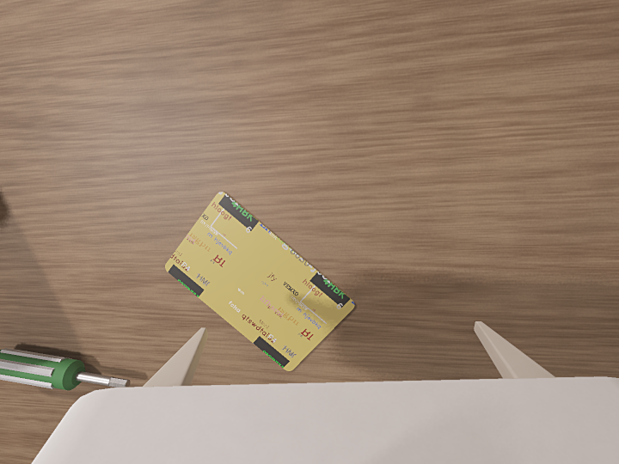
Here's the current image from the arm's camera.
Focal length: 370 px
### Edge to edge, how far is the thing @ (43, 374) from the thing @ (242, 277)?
About 6.5 cm.

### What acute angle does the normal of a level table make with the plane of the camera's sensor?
About 73°.

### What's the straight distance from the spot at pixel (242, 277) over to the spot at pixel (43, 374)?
About 12.6 cm.

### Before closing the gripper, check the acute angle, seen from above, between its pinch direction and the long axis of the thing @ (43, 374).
About 5°.

